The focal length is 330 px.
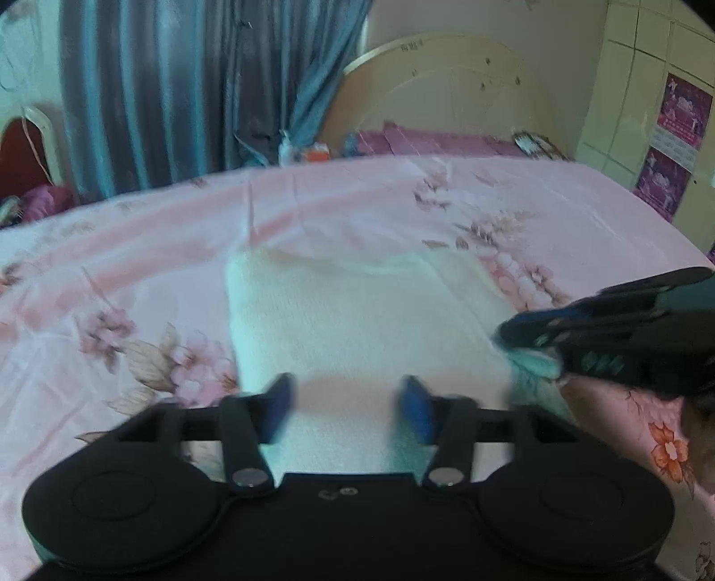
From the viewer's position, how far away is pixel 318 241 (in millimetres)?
316

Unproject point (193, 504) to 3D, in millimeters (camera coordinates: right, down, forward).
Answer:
(-29, 37, 48)

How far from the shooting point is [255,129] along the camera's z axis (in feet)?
4.159

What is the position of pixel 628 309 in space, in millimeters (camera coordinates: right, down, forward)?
(162, 4, 143)

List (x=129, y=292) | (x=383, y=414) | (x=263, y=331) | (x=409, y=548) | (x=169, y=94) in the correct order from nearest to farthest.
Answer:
1. (x=409, y=548)
2. (x=383, y=414)
3. (x=263, y=331)
4. (x=129, y=292)
5. (x=169, y=94)

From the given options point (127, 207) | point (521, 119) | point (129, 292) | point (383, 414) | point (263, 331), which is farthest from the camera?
point (521, 119)

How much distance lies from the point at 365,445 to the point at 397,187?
35.2 centimetres

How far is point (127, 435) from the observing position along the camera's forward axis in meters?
0.070

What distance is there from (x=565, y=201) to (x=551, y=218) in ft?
0.373

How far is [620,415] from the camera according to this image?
190 millimetres

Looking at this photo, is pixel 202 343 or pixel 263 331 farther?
pixel 202 343

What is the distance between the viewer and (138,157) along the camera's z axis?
1.122 m

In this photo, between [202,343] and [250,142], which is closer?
[202,343]

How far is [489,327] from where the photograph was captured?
0.693 ft

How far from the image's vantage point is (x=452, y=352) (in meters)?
0.189

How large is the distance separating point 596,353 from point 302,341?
0.496 ft

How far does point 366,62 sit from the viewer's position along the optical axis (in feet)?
4.025

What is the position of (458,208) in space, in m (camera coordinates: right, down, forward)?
(0.139, -0.120, 0.397)

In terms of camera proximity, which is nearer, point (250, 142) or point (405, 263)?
point (405, 263)

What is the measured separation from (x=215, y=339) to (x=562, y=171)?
75.6 centimetres

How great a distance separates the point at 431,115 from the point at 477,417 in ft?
5.821

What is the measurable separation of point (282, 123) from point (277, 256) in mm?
1332

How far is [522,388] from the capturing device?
0.175 meters
